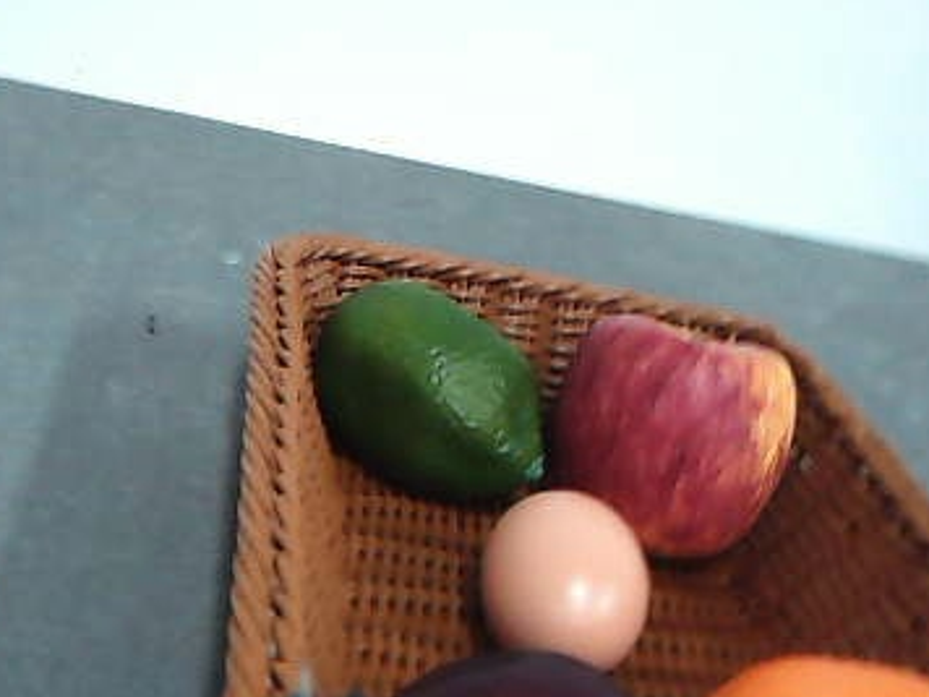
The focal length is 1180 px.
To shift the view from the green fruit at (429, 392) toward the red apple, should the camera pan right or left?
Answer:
Right.
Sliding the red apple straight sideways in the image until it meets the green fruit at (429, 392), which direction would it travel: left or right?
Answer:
Left.
